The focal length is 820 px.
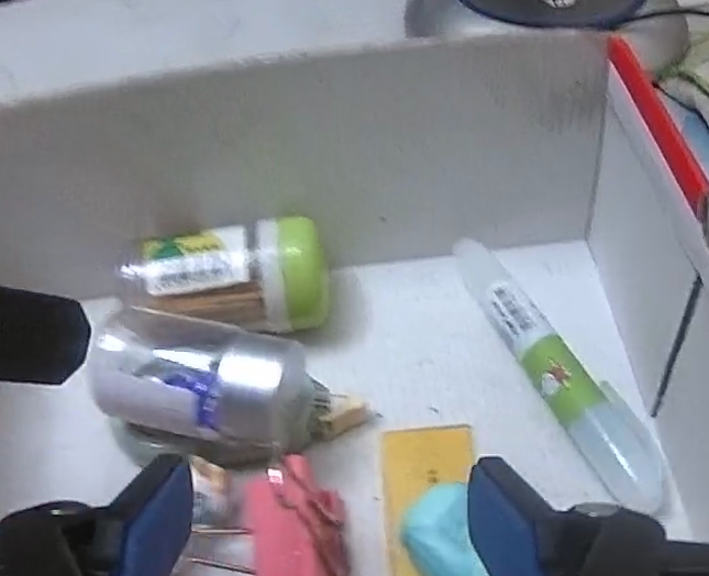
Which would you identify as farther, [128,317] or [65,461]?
[65,461]

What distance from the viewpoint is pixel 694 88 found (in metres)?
0.422

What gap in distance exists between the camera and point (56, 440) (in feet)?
1.012

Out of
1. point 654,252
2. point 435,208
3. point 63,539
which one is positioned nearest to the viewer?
point 63,539

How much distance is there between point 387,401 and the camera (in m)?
0.312

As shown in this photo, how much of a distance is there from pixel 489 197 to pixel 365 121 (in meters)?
0.065

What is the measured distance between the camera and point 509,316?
1.050 ft

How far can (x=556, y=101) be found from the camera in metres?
0.306

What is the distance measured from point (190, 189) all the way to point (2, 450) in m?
0.131

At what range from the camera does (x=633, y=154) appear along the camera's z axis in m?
0.284

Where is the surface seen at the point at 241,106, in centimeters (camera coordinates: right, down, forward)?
(-4.2, -6.7, 29.8)

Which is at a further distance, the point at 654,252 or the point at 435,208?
the point at 435,208

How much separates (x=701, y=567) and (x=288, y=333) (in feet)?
0.857

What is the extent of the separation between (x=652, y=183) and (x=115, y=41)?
1.278 feet

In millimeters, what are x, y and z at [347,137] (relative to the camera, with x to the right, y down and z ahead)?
(-2, -58, 312)

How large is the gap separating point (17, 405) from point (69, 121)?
0.120 meters

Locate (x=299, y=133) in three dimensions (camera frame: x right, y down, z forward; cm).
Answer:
(-2.1, -5.9, 30.9)

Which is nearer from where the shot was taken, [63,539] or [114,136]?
[63,539]

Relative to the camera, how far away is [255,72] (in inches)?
11.38

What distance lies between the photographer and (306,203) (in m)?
0.332

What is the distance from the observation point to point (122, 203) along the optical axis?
322 millimetres

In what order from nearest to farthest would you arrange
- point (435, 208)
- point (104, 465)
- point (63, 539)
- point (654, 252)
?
point (63, 539)
point (654, 252)
point (104, 465)
point (435, 208)

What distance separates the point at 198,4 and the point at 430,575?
1.482 ft
